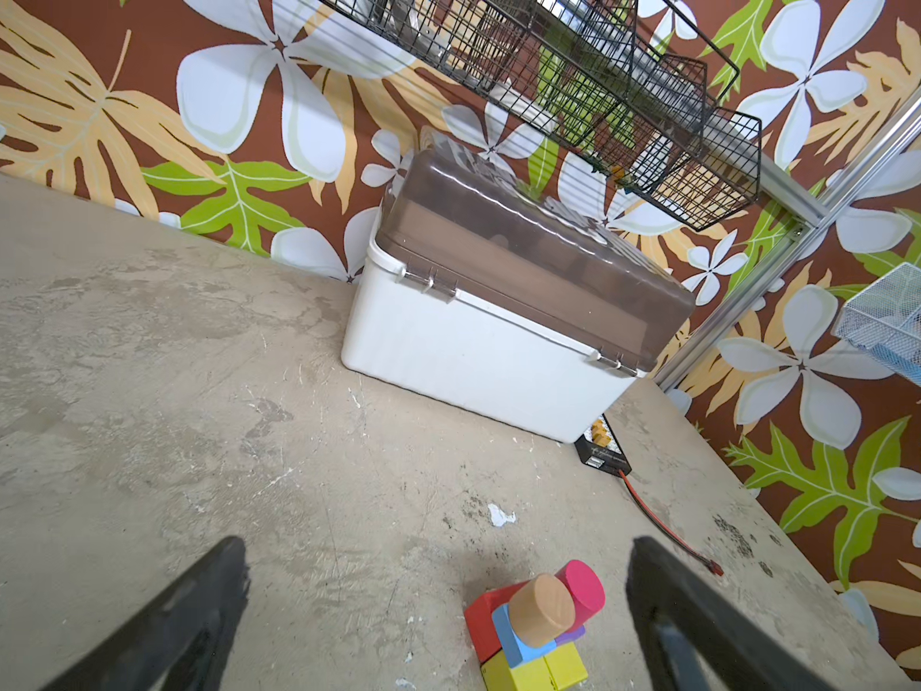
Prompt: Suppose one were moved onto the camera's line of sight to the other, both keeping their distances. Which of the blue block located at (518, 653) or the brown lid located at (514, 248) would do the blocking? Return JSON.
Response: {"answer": "the blue block"}

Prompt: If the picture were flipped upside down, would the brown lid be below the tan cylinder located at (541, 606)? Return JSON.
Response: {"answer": "yes"}

